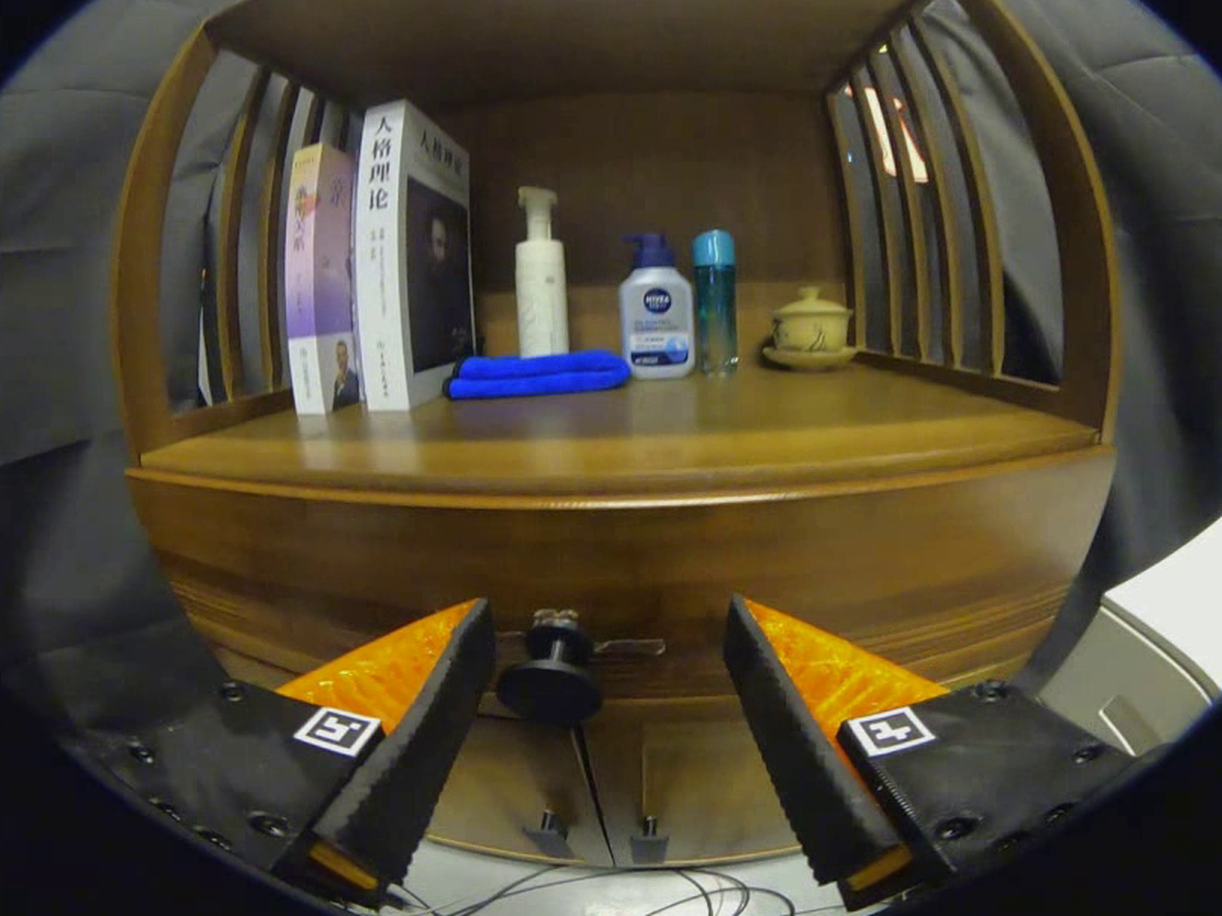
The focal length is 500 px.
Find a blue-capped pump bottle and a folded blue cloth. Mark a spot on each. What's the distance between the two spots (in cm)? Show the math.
Blue-capped pump bottle: pixel (656, 311), depth ≈ 39.3 cm
Folded blue cloth: pixel (535, 374), depth ≈ 35.7 cm
Gap in the image plane ≈ 11.0 cm
Depth gap = 39.3 - 35.7 = 3.6 cm
Straight-line distance = √(gap in the image plane² + depth gap²) = √(11.0² + 3.6²) = 11.6 cm
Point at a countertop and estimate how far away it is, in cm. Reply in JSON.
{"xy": [624, 438], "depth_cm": 23.0}
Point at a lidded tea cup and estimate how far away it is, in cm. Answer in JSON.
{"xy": [810, 329], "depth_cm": 40.0}
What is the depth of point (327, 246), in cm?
30.9
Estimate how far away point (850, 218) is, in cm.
44.5
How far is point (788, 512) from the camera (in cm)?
16.9
